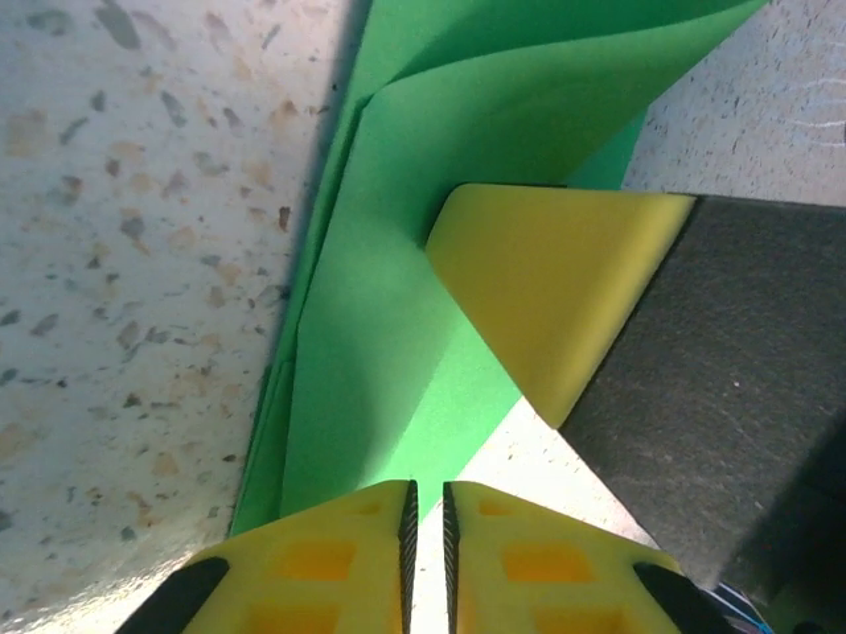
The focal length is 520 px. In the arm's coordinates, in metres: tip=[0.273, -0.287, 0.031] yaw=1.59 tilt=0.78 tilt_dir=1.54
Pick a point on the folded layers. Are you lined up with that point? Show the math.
Folded layers: pixel (397, 264)
Where the gripper would land, going straight down: (364, 451)
Offset right in the picture ≈ 0.010 m
Offset up in the picture ≈ 0.039 m
Picture right, in the arm's axes = (cos(yaw), sin(yaw)) = (cos(1.59), sin(1.59)) = (-0.019, 1.000)
Picture up, in the arm's axes = (-sin(yaw), cos(yaw)) = (-1.000, -0.019)
Move = offset right · picture right + offset up · picture up = 0.010 · (-0.019, 1.000) + 0.039 · (-1.000, -0.019) = (-0.039, 0.009) m
Target = tip + move = (0.273, -0.287) + (-0.039, 0.009) = (0.234, -0.278) m
Length of the move = √((-0.039)² + 0.009²) = 0.040 m
Lined up (within 0.02 m)? 0.040 ≥ 0.02, so no
